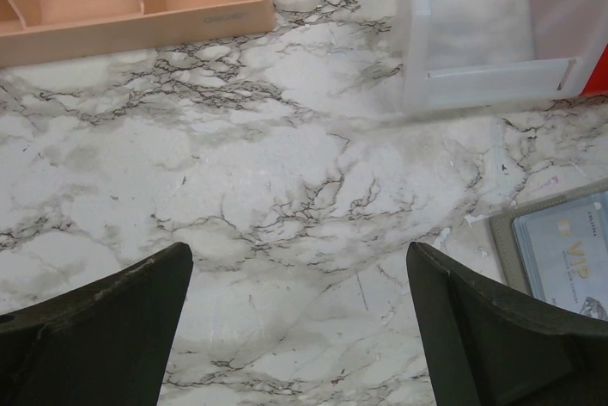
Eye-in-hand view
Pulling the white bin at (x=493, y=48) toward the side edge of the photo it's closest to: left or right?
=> Right
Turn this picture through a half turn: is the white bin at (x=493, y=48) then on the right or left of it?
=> Left
